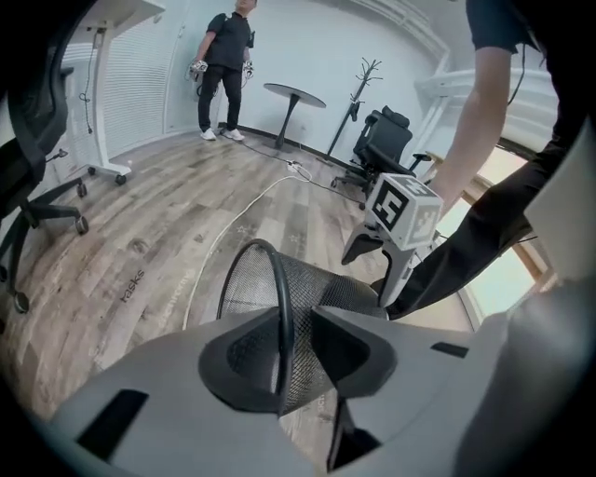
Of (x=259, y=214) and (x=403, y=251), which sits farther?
(x=259, y=214)

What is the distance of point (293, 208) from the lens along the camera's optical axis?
72.9 centimetres

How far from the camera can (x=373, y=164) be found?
0.996m

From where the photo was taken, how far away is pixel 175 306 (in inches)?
10.18

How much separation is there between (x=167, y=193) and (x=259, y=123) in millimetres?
2159

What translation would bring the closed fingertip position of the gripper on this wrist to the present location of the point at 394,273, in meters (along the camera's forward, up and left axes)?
(0.071, 0.001, -0.141)

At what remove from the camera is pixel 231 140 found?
1.349 m

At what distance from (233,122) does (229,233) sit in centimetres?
161.7

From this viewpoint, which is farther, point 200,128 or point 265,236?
point 200,128

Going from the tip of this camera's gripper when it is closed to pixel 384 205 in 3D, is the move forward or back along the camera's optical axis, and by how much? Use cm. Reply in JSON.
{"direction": "forward", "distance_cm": 5.9}

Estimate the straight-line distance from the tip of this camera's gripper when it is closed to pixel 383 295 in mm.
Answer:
162

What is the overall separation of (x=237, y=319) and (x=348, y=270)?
21.10 inches

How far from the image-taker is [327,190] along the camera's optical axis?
1089mm

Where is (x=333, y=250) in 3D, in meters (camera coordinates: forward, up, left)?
(0.603, -0.050, -0.171)

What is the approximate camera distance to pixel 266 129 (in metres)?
1.913

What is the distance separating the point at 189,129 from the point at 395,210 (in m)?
2.221

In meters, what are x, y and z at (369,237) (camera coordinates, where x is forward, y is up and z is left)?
(0.241, 0.003, -0.137)

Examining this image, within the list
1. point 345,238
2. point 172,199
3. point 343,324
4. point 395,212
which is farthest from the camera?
point 345,238

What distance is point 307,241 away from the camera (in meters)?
0.582

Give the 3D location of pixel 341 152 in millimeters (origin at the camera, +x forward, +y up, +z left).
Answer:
(1972, 1386, -740)

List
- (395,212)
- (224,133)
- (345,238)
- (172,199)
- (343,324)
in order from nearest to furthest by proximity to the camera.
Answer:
(343,324) < (395,212) < (172,199) < (345,238) < (224,133)

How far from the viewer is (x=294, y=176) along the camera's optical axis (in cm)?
106.9

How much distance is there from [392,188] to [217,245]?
18.50 inches

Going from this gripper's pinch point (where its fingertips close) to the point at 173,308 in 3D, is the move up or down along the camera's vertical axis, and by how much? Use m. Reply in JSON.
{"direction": "down", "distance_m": 0.115}

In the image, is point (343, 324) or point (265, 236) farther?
point (265, 236)

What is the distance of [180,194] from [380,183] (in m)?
0.735

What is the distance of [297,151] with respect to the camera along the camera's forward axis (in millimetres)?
1834
